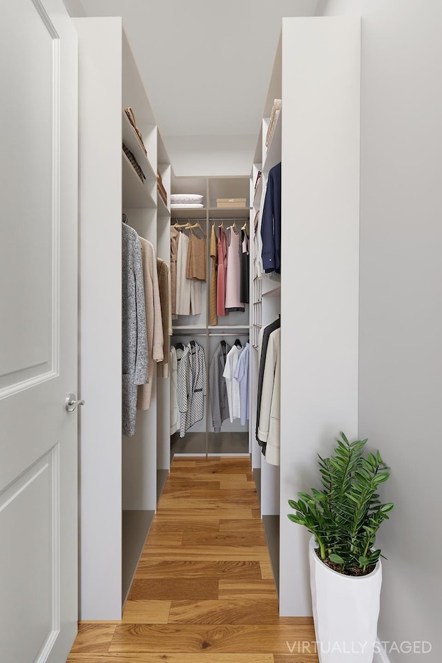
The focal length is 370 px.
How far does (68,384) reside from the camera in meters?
1.30

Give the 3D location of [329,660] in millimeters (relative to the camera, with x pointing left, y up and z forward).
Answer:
(-329, -995, 1129)

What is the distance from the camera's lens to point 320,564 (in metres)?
1.16

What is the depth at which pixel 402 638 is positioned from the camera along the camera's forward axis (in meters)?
1.14

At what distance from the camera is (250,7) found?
216cm

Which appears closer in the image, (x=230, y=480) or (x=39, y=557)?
(x=39, y=557)

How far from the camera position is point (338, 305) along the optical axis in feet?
4.80

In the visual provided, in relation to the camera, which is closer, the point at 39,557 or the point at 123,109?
the point at 39,557

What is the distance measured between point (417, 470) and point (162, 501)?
1833 millimetres

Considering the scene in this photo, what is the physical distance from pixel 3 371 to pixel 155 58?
103 inches

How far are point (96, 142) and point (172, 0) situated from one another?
1303 millimetres

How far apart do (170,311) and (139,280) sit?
943 millimetres

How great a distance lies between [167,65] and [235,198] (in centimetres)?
118

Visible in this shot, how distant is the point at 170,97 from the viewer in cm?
302

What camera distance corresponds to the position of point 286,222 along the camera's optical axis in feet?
4.77

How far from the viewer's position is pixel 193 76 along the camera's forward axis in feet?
9.06

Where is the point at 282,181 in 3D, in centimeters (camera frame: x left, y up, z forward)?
(-24, 59, 147)

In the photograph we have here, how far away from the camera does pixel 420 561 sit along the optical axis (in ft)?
3.42

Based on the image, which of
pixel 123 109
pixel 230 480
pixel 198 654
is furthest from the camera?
pixel 230 480

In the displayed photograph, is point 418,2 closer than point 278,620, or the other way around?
point 418,2

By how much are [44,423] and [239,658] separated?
107 centimetres

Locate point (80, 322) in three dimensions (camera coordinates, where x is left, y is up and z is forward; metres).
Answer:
(0.56, 0.04, 1.49)

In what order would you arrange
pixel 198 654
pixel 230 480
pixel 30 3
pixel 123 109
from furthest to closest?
pixel 230 480 → pixel 123 109 → pixel 198 654 → pixel 30 3
